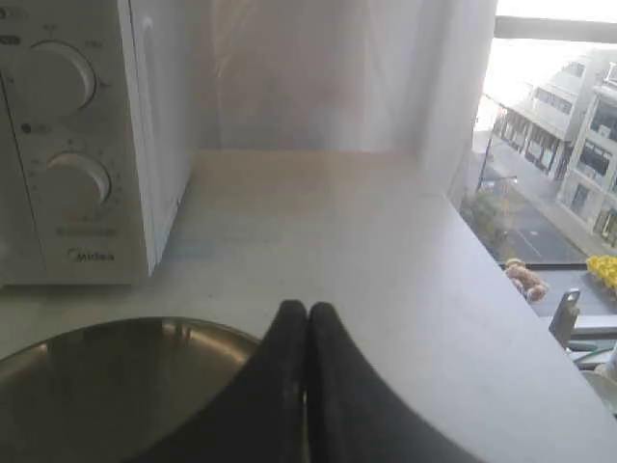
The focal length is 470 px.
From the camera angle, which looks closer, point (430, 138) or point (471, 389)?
point (471, 389)

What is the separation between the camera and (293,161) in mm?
705

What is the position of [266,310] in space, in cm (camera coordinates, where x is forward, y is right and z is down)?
(39.3, -3.4, 8.1)

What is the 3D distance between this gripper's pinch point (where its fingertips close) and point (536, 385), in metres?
0.277

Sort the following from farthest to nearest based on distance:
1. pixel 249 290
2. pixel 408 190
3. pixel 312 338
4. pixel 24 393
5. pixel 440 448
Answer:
pixel 408 190
pixel 249 290
pixel 24 393
pixel 312 338
pixel 440 448

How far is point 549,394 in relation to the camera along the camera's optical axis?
0.323 meters

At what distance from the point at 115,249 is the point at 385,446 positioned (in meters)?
0.360

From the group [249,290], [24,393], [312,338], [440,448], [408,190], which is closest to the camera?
[440,448]

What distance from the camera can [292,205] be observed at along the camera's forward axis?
569 mm

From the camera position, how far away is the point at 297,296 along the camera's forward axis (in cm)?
41.0

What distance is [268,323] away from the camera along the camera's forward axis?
378 mm

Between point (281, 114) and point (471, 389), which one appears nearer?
point (471, 389)

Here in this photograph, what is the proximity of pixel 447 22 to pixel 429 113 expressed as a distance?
134 mm

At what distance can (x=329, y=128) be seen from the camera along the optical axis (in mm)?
772

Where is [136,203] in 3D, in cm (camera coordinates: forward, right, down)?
(36.9, -13.2, -0.7)

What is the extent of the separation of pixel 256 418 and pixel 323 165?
2.079 ft

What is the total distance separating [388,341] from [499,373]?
3.11 inches

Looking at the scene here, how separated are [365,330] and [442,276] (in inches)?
4.44

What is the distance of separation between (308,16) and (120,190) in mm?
443

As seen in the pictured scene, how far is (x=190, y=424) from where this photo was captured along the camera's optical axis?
0.067m

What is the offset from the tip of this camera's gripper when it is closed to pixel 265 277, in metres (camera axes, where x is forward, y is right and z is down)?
(0.315, -0.038, 0.028)

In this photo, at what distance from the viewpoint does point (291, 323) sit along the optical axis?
10.3 cm

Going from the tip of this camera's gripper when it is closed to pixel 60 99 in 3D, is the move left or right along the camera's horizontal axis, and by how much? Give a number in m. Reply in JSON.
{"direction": "left", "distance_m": 0.165}

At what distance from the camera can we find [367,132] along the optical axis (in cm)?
78.0

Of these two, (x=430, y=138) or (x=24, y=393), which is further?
(x=430, y=138)

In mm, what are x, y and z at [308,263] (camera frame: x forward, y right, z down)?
(457, 1, 50)

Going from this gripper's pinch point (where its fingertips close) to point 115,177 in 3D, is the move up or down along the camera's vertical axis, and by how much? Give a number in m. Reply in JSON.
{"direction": "up", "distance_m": 0.058}
